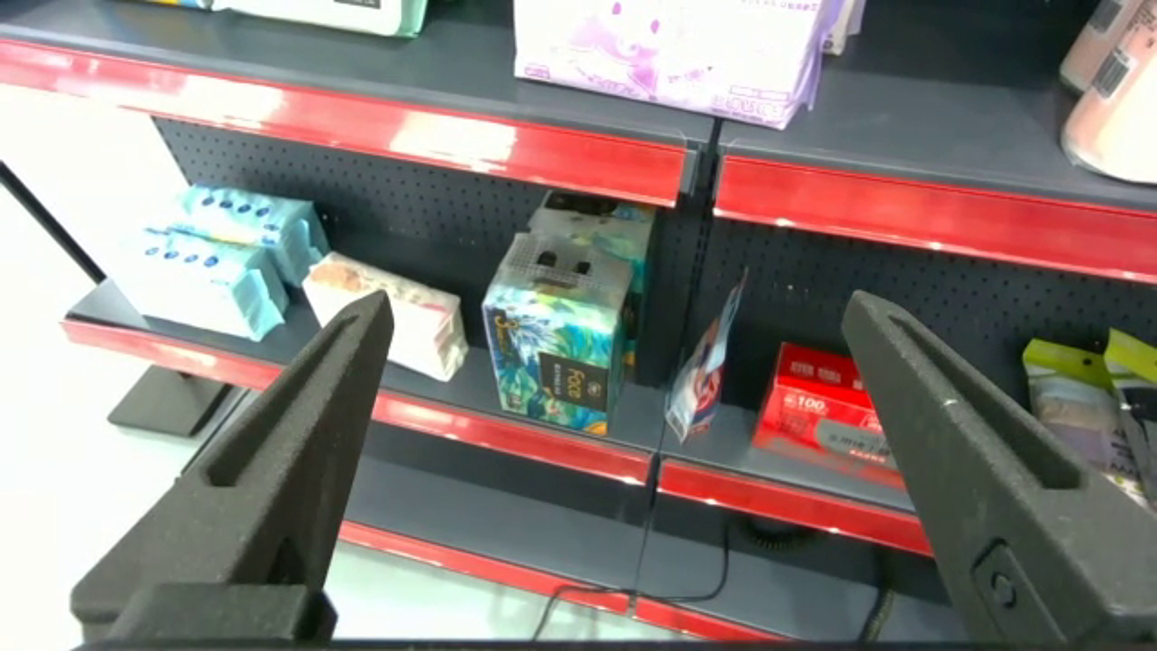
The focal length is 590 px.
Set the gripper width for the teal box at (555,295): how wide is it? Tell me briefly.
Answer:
It measures about 13.4 centimeters.
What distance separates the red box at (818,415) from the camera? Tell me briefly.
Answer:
About 60.6 centimeters from the camera.
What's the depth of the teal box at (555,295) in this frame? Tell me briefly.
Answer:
Its depth is about 56.8 centimeters.
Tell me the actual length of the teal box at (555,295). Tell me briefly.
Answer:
I'd say 20.7 centimeters.
